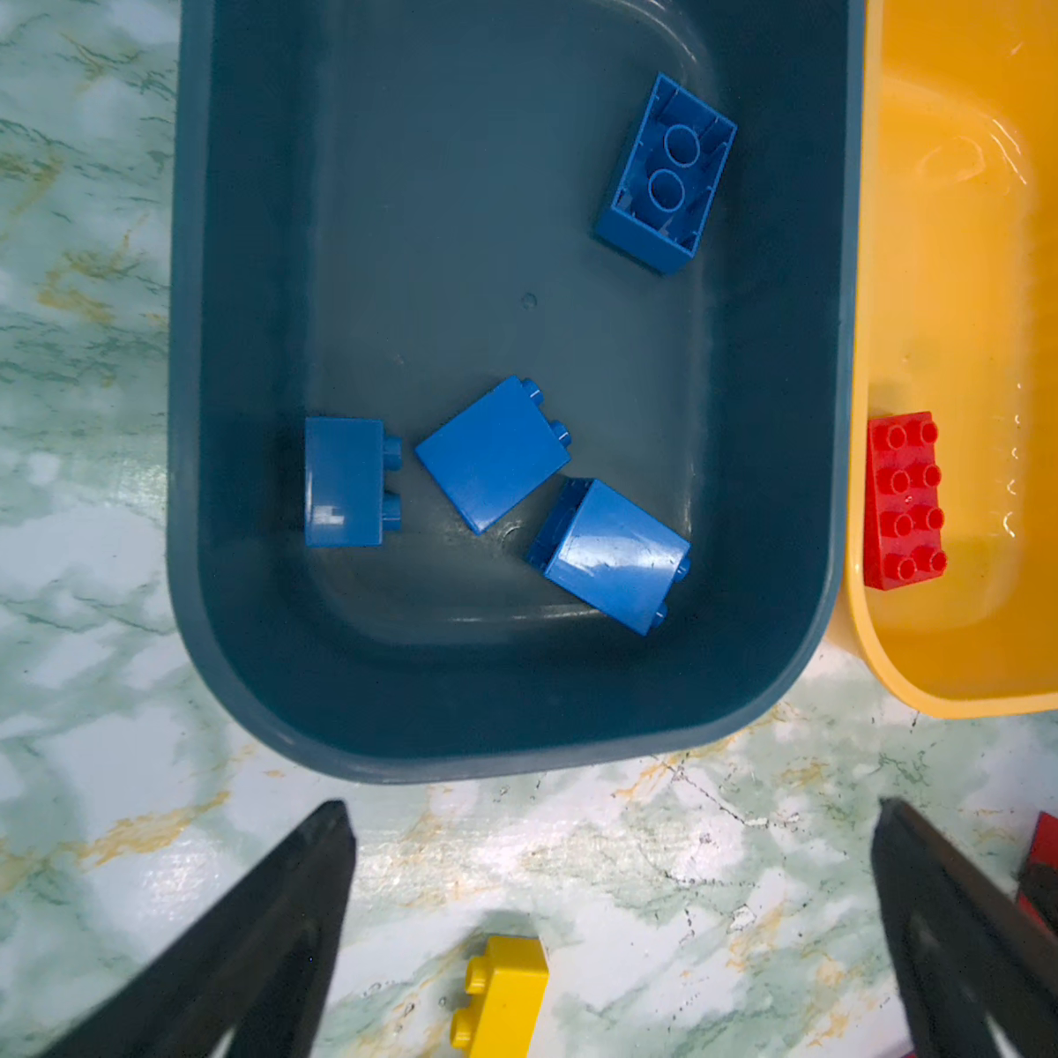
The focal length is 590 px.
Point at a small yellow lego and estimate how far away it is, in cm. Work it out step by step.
Location: (494, 1026)
Edge pixels: (465, 988), (538, 1008)
Span in pixels = sqrt((538 - 465)^2 + (1008 - 988)^2) = 76 px
True span: about 2.5 cm
Distance from the camera = focal length * true span / span in pixels = 590 * 2.5 / 76 = 19.4 cm
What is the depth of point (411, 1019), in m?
0.20
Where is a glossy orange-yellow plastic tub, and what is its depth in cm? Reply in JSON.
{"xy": [1034, 137], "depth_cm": 27.0}
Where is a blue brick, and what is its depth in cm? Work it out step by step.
Location: (652, 218)
Edge pixels: (624, 158), (712, 194)
Span in pixels = sqrt((712 - 624)^2 + (194 - 158)^2) = 95 px
True span: about 3.3 cm
Distance from the camera = focal length * true span / span in pixels = 590 * 3.3 / 95 = 20.5 cm
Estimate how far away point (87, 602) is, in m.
0.17
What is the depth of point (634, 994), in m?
0.23
